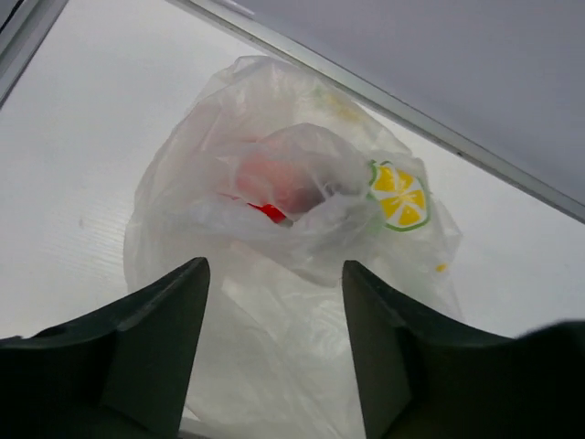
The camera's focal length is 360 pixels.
The camera sees point 65,176 at a depth of 32 centimeters.
Seen from the camera, point 139,280 lies at a depth of 32 centimeters.
In this image, the depth of point 528,65 is roughly 34 centimeters.
Point 113,125 appears at a camera distance of 34 centimeters.
